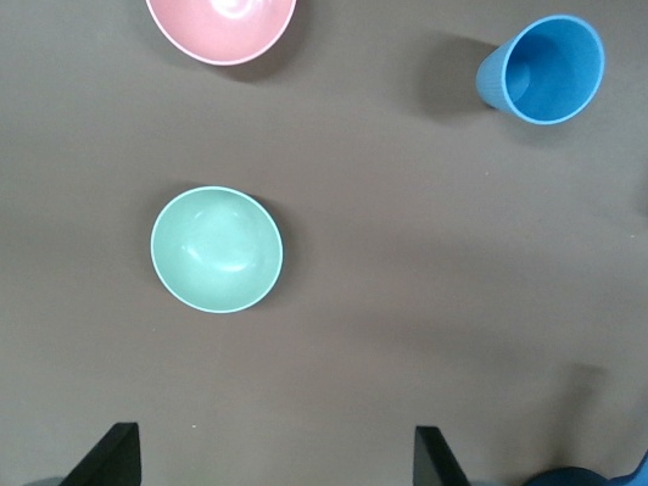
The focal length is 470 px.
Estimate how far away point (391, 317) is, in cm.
56.8
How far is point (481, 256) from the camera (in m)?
0.544
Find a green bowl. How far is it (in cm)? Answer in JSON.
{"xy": [216, 245], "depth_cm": 53.3}
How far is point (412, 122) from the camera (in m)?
0.496
